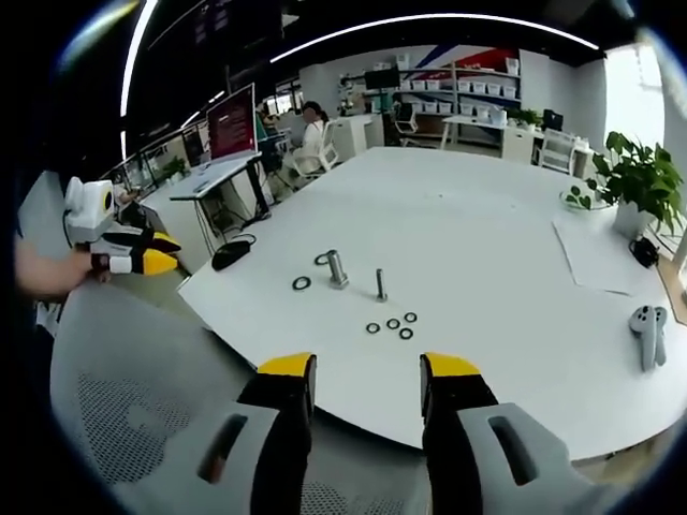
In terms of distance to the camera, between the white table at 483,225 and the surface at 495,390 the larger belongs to the white table at 483,225.
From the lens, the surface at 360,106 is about 412.2 cm away.
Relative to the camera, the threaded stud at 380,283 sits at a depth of 32.9 cm.
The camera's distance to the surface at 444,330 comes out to 28.6 cm.
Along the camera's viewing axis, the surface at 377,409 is 21.8 cm out.
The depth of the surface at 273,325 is 33.7 cm.
